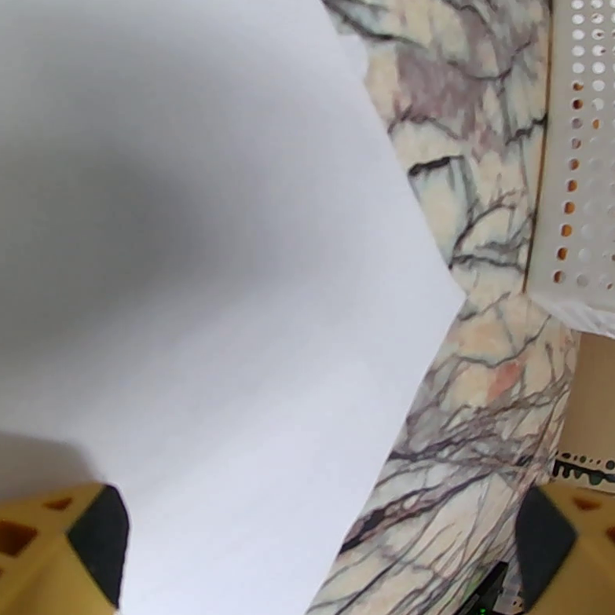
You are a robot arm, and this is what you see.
The distance from the gripper fingertips to the white perforated basket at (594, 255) is what (cm)? Number only.
Answer:
26.0
